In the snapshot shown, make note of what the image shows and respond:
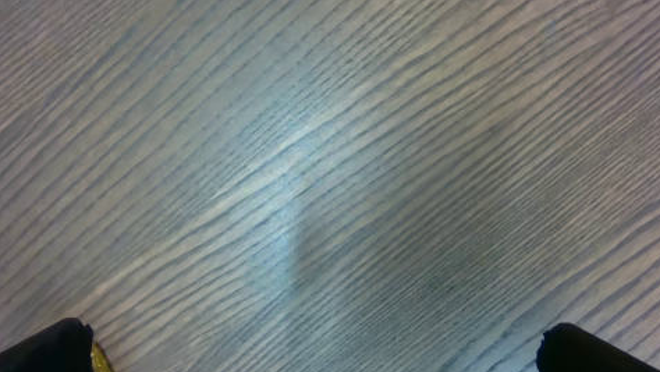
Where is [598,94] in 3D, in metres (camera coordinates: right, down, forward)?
(0.159, -0.055, 0.266)

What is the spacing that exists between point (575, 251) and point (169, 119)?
259 mm

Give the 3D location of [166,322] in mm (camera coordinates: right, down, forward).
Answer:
(-102, 85, 280)

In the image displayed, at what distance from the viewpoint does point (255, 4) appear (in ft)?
0.915

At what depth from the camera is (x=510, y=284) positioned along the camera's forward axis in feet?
0.880

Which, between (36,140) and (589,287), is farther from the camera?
(36,140)

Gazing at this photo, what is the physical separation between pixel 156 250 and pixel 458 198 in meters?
0.188

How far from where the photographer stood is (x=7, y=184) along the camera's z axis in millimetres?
287

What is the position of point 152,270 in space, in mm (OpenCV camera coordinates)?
(-111, 53, 281)

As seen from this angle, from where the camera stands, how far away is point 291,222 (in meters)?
0.276

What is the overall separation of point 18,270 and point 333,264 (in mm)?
202

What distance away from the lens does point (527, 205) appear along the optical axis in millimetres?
268

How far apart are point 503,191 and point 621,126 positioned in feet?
0.261

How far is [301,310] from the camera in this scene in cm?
27.5

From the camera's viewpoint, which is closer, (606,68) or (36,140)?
(606,68)

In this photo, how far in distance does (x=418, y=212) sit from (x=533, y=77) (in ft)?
0.349

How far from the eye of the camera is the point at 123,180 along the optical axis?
0.928 ft

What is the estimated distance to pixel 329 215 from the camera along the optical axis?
10.82 inches

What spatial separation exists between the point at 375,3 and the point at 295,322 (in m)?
0.201

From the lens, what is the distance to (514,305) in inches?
10.55
